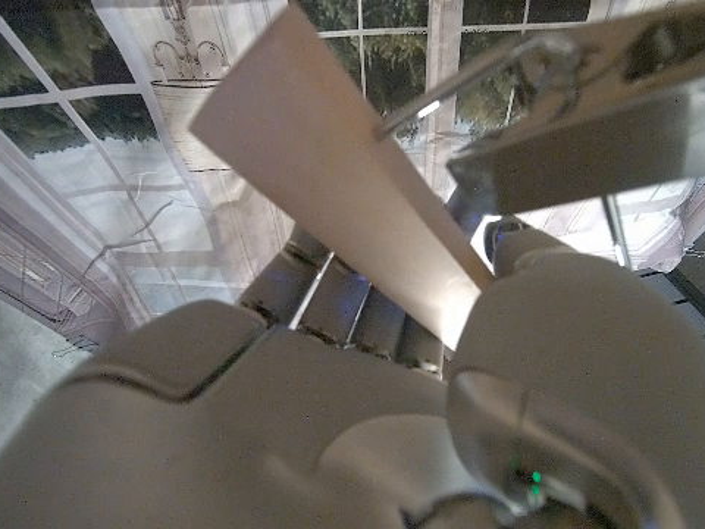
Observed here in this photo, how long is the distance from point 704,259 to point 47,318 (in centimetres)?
259.6

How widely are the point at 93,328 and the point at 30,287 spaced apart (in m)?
0.14

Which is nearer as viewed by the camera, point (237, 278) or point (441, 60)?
point (441, 60)

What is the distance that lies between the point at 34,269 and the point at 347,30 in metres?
0.61

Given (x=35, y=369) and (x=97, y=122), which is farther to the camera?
(x=35, y=369)

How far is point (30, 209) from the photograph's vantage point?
0.52 meters

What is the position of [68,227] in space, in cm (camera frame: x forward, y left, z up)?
(55.4, 43.2, 5.2)

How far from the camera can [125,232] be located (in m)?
0.57

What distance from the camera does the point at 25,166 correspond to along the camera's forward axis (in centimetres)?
47.5

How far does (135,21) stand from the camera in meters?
0.37

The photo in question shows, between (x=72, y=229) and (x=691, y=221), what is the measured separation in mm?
1283

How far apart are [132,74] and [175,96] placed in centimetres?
4.5

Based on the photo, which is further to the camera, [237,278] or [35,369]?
[35,369]

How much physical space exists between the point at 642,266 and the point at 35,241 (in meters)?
1.28

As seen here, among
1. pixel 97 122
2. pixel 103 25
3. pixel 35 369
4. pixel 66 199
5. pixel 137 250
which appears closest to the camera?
pixel 103 25

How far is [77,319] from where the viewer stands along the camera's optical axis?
2.315 ft

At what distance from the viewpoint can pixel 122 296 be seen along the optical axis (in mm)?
666

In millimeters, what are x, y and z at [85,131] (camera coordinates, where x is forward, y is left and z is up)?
(453, 330, 153)

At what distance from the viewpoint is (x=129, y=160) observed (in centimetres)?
48.3

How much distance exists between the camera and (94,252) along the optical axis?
0.60 meters

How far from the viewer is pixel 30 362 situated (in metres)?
0.80

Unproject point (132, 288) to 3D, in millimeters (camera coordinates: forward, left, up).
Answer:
(649, 401, -43)

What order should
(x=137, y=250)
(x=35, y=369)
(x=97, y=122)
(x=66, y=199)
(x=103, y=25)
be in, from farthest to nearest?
(x=35, y=369), (x=137, y=250), (x=66, y=199), (x=97, y=122), (x=103, y=25)
